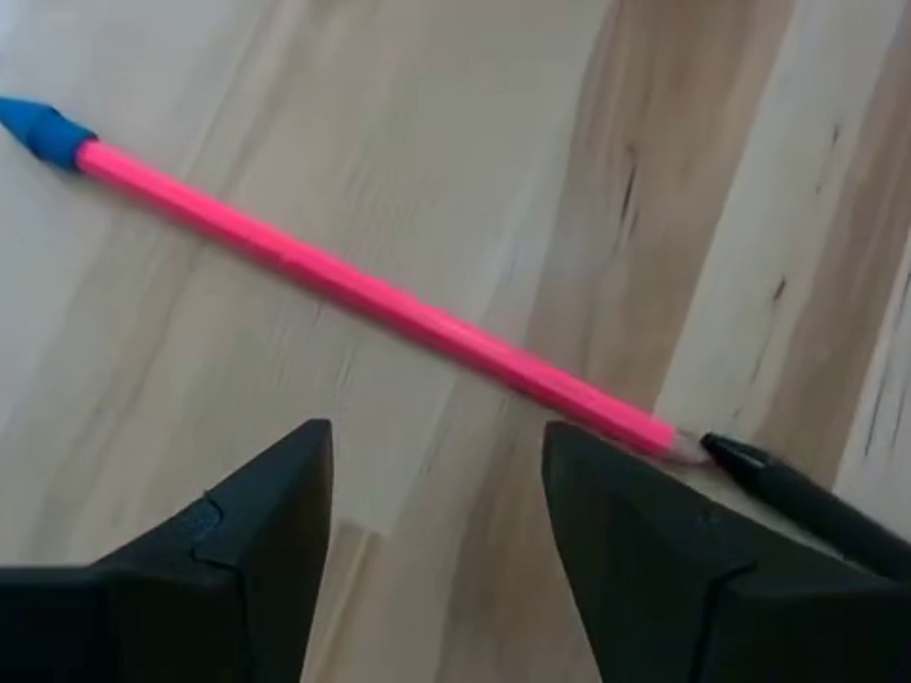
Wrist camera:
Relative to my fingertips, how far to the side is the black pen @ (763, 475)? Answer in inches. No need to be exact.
Something like 3 inches right.
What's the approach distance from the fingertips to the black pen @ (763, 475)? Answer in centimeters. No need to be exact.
Approximately 2 centimeters.
